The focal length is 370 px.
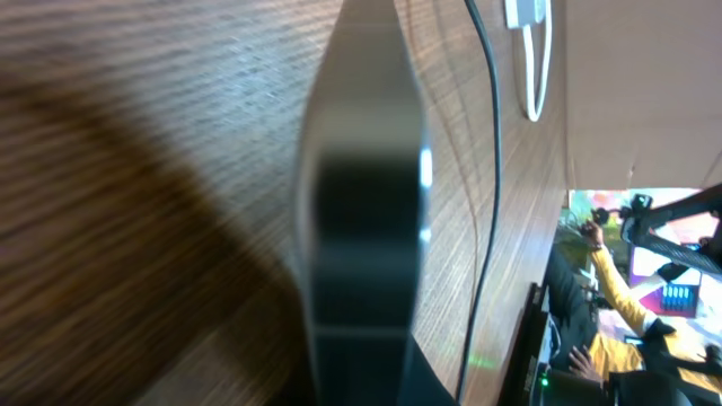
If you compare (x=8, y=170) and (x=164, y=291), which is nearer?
(x=8, y=170)

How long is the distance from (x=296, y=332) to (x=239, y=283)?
1.25 inches

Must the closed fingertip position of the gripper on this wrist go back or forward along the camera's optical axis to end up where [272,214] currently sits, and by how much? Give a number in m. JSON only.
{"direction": "forward", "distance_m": 0.020}

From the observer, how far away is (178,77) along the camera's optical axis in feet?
0.29

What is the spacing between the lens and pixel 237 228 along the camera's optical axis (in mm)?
105

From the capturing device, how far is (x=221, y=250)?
10.1 cm

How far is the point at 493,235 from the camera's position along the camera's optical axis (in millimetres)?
314

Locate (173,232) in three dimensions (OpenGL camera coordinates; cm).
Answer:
(-4.6, -0.7, -8.9)

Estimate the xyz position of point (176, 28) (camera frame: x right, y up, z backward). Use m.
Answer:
(-0.045, 0.043, -0.088)

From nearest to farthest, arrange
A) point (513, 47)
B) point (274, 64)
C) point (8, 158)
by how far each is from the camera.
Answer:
point (8, 158) < point (274, 64) < point (513, 47)

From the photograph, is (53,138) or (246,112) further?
(246,112)

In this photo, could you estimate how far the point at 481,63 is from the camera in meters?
0.27

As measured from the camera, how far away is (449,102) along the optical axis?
8.90 inches

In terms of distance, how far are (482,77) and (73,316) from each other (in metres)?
0.28

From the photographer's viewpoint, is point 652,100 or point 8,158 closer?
point 8,158

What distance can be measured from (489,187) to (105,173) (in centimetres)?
27.9

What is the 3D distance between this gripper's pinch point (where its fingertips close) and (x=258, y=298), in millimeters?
35

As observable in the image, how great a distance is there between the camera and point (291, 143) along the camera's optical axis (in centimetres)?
12.0

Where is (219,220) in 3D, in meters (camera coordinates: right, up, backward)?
(-0.039, -0.005, -0.100)

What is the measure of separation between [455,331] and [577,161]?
0.64 metres

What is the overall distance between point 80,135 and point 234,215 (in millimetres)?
41

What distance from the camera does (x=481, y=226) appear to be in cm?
29.0

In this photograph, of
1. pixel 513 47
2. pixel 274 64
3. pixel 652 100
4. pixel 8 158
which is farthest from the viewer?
pixel 652 100

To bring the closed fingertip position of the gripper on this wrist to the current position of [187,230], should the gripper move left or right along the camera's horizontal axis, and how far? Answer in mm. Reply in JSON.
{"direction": "left", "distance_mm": 43}

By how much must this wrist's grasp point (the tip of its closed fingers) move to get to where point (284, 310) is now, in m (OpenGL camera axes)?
(-0.025, -0.002, -0.026)

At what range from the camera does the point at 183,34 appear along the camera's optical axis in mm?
90

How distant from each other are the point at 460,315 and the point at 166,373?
215mm
